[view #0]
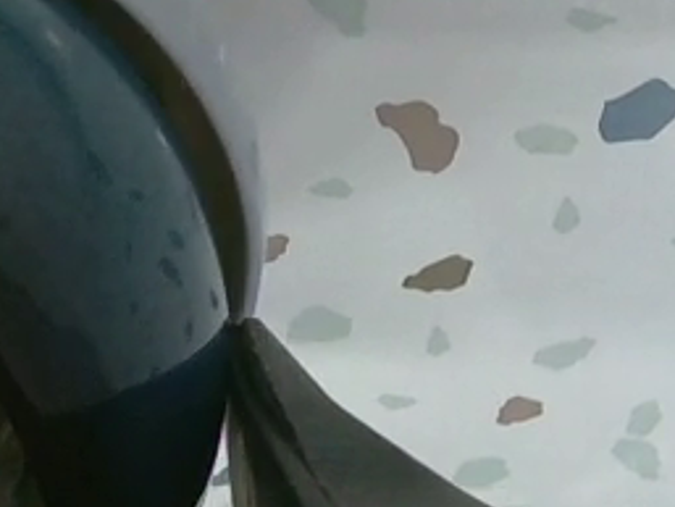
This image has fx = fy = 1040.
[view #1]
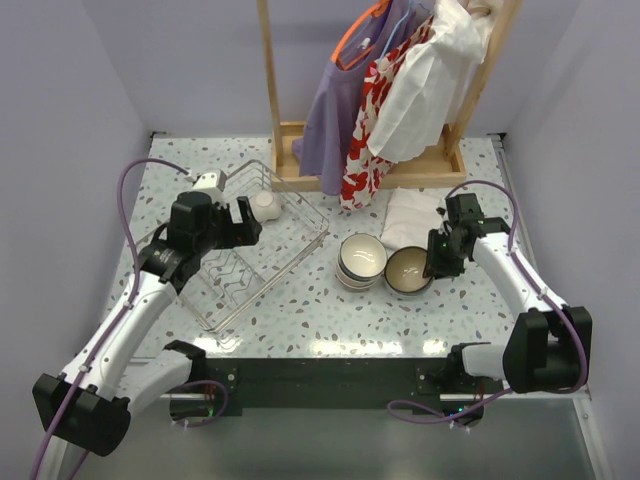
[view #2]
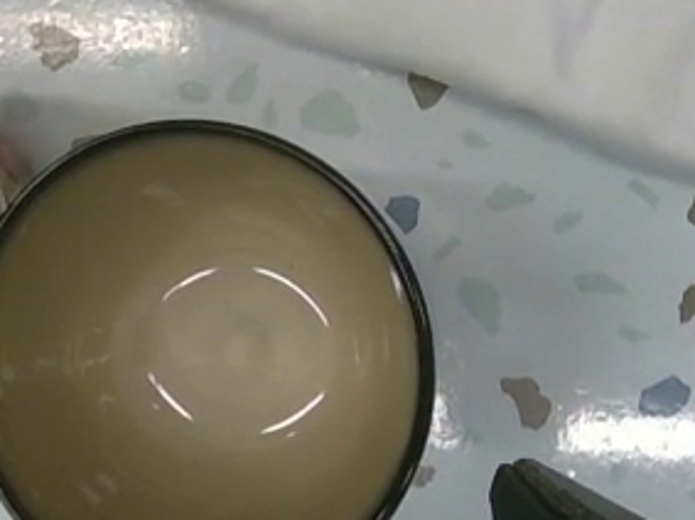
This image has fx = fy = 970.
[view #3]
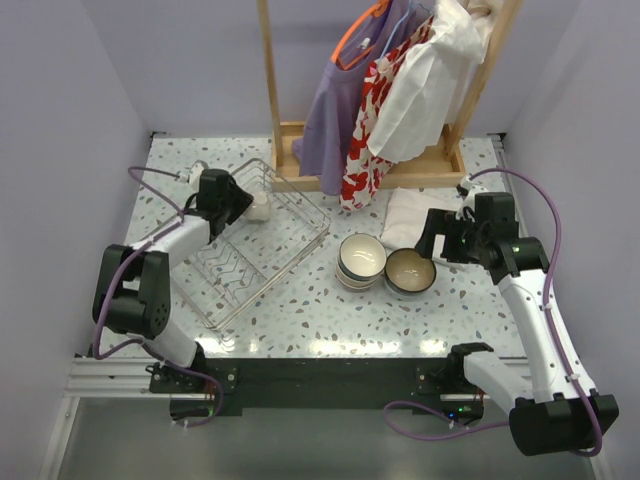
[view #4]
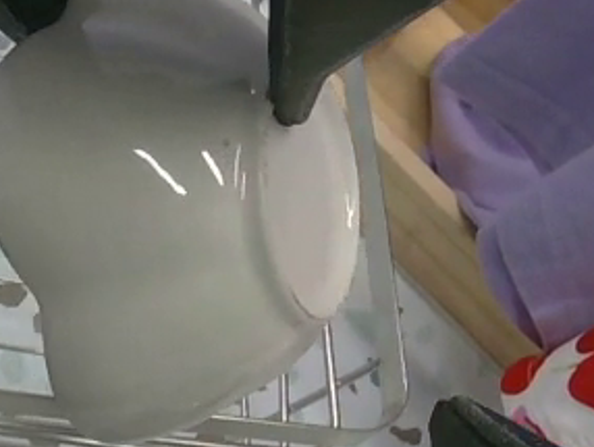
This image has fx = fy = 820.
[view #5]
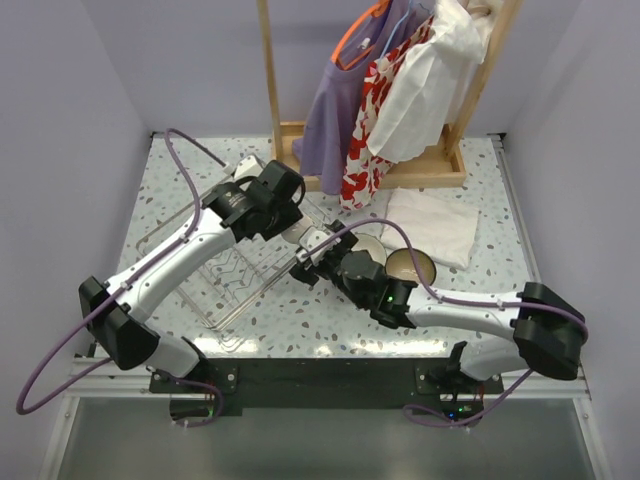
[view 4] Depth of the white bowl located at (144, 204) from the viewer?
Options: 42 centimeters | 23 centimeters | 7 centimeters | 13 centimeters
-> 13 centimeters
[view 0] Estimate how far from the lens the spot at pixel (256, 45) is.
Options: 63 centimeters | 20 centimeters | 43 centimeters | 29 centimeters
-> 20 centimeters
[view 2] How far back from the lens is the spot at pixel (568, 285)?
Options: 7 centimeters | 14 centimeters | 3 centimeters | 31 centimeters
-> 31 centimeters
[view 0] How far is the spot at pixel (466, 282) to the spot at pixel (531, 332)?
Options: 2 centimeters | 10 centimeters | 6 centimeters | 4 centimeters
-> 2 centimeters
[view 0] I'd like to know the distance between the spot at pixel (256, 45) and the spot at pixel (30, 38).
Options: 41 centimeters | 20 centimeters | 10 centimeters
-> 10 centimeters
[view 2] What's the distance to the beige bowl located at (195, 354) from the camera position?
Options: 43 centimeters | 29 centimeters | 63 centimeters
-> 29 centimeters
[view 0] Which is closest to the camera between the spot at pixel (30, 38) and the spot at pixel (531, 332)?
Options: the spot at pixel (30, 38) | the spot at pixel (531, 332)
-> the spot at pixel (30, 38)
